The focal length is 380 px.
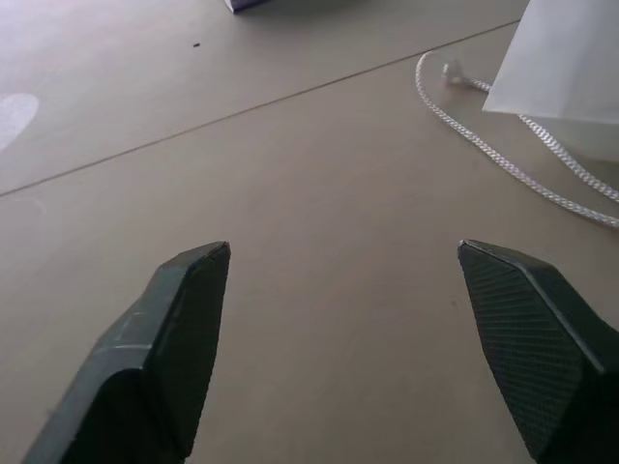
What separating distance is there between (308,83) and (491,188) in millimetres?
111

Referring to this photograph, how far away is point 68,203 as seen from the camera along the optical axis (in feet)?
0.603

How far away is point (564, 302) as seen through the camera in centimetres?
6.5

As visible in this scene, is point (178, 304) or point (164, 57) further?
point (164, 57)

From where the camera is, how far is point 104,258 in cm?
16.2

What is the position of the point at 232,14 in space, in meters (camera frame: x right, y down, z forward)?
(-0.054, -0.153, 0.260)

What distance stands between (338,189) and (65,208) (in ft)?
0.434

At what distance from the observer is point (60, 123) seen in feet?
0.723

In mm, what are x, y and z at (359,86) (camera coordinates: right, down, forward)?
(26, -78, 198)

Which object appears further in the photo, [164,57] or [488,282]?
[164,57]

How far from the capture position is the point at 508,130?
166 millimetres

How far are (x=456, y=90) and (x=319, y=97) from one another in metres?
0.068

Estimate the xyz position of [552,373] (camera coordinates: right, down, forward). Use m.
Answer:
(0.040, 0.023, 0.063)

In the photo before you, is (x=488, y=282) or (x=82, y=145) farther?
(x=82, y=145)

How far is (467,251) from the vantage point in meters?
0.097

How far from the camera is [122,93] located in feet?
0.746

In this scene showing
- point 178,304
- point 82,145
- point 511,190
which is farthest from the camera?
point 82,145

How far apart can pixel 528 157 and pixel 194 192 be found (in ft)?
0.476

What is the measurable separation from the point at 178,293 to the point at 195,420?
2.5 cm

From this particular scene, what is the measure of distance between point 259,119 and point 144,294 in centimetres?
14.6

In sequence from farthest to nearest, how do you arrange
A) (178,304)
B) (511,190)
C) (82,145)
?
(82,145)
(511,190)
(178,304)

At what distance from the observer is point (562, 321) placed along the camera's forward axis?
6.1 cm

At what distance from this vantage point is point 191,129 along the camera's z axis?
0.657ft
